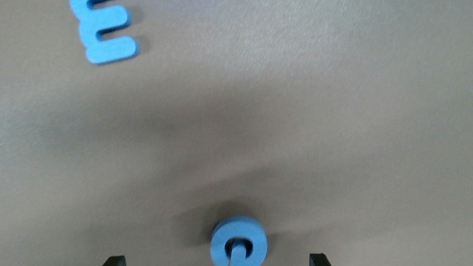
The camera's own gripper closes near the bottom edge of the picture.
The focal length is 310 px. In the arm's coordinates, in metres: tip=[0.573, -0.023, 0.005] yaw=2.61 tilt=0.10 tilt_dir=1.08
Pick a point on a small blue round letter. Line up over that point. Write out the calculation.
Small blue round letter: at (238, 245)
Going straight down, the gripper lands at: (219, 251)
Error right in the picture ≈ 0.010 m
Error up in the picture ≈ 0.004 m
Picture right, in the arm's axes = (cos(yaw), sin(yaw)) = (cos(2.61), sin(2.61)) = (-0.862, 0.507)
Picture up, in the arm's axes = (-sin(yaw), cos(yaw)) = (-0.507, -0.862)
Move = error right × picture right + error up × picture up = 0.010 × (-0.862, 0.507) + 0.004 × (-0.507, -0.862) = (-0.011, 0.002) m
Target = tip + move = (0.573, -0.023) + (-0.011, 0.002) = (0.562, -0.021) m
Distance to move = √((-0.011)² + 0.002²) = 0.011 m
Lined up to begin with (within 0.02 m)? 0.011 < 0.02, so yes
